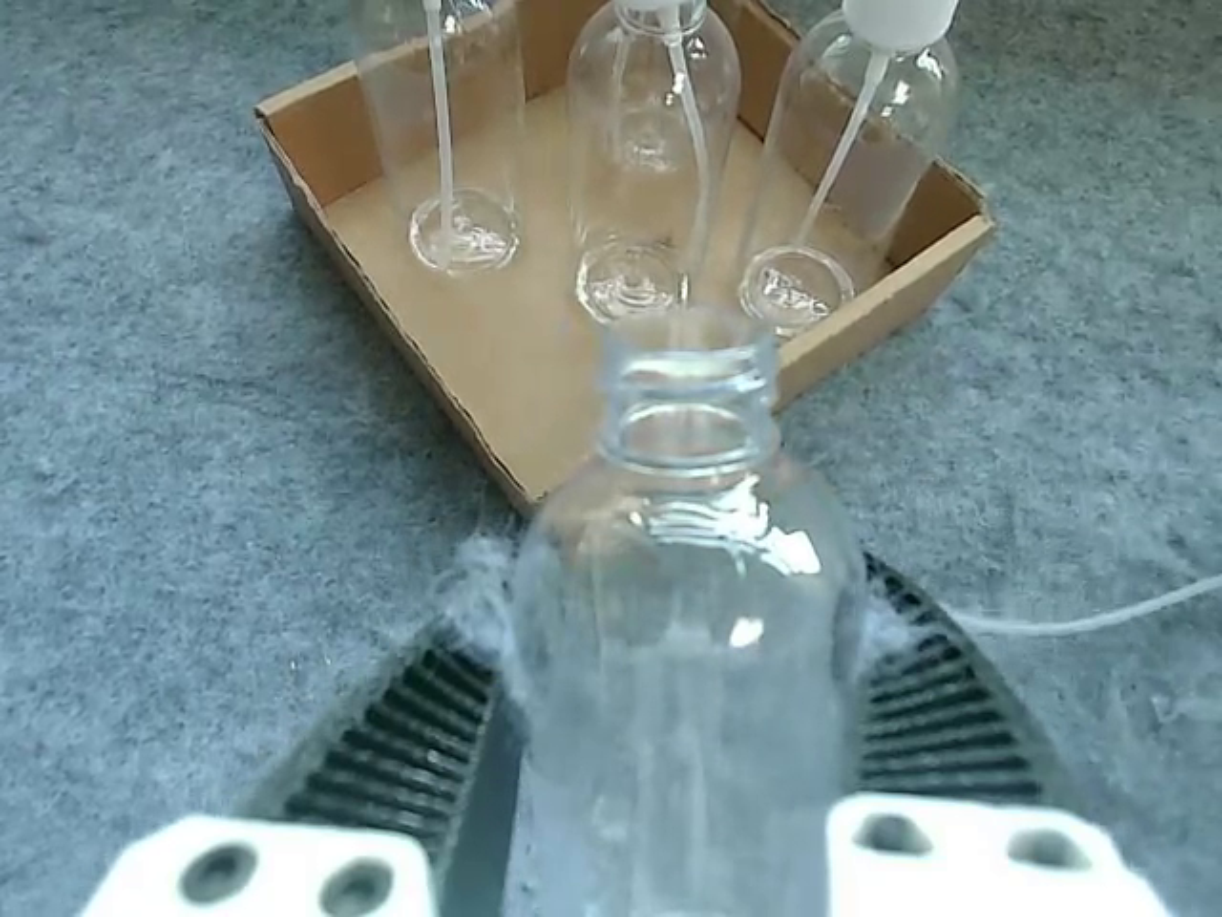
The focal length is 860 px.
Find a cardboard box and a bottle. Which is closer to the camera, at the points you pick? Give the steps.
Cardboard box: pixel (503, 342), depth ≈ 26.6 cm
Bottle: pixel (863, 113), depth ≈ 19.2 cm
Depths: 19.2 < 26.6
Closer: bottle
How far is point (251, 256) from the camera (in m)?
0.28
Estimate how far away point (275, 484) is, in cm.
24.4
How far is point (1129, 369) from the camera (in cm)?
27.2
